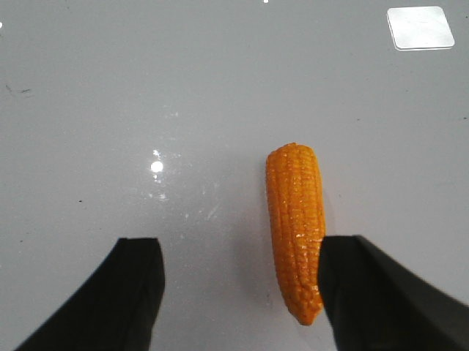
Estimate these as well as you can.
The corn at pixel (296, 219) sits twenty-six centimetres from the camera.
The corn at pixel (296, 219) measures four centimetres across.
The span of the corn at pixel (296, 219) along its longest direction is fourteen centimetres.
